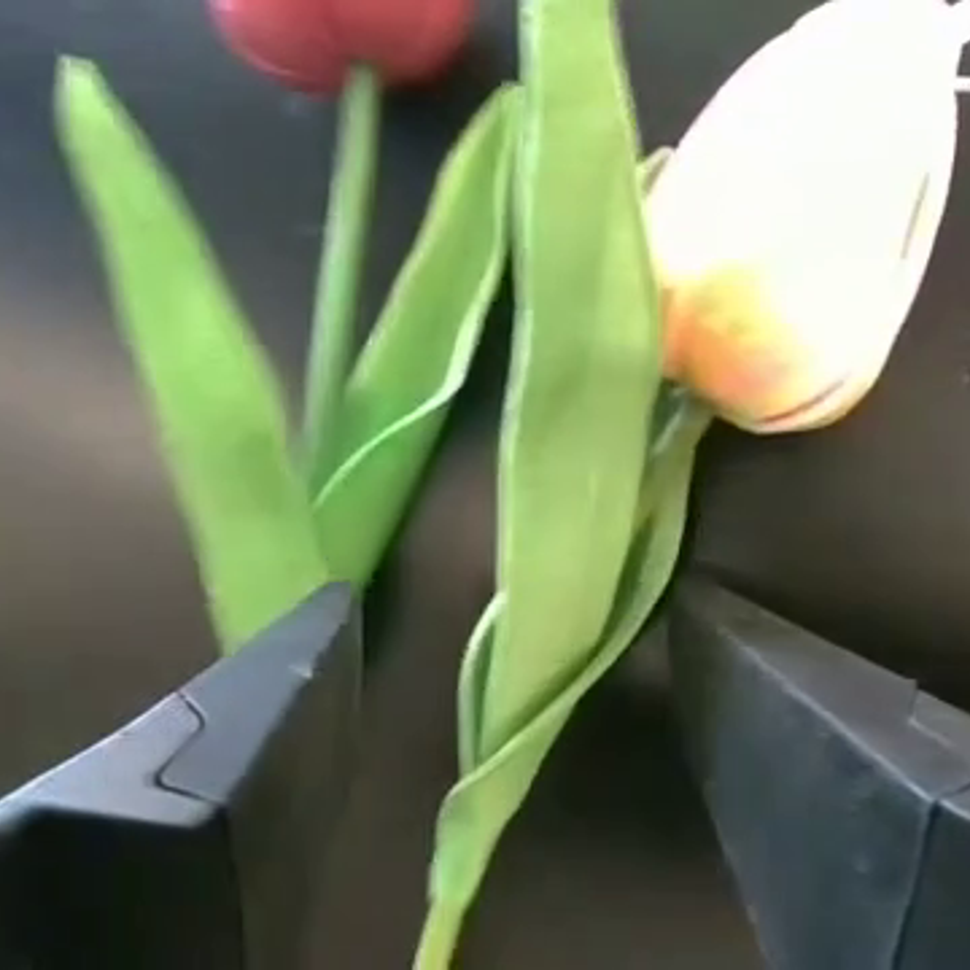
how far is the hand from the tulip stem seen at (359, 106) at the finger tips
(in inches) roughly 3.2 inches
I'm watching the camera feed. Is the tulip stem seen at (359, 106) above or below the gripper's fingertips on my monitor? above
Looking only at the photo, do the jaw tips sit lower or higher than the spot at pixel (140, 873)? higher
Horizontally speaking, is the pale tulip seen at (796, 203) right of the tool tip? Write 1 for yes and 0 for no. 1
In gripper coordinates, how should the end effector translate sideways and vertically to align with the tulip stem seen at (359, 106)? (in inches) left: 1.0 inches, up: 2.4 inches
